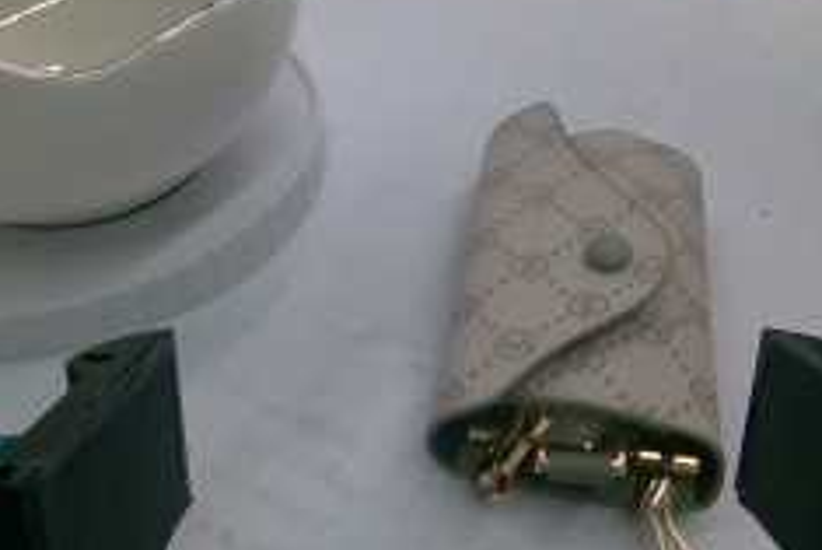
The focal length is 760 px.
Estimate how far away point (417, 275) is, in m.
0.21
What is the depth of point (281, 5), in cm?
17.7
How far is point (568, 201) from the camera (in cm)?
18.3
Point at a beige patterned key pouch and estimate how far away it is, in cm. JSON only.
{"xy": [578, 415], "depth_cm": 15.5}
